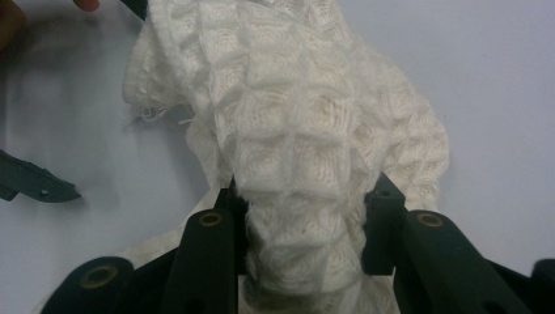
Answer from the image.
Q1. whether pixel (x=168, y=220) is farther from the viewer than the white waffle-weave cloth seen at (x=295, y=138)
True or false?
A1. True

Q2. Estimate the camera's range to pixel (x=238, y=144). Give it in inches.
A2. Roughly 2.7 in

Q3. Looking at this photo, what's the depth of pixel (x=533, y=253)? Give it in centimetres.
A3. Roughly 11.7 cm

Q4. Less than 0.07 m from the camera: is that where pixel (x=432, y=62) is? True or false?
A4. False

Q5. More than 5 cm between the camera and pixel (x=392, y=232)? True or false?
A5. True

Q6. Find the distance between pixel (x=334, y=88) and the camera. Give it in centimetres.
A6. Roughly 7.2 cm

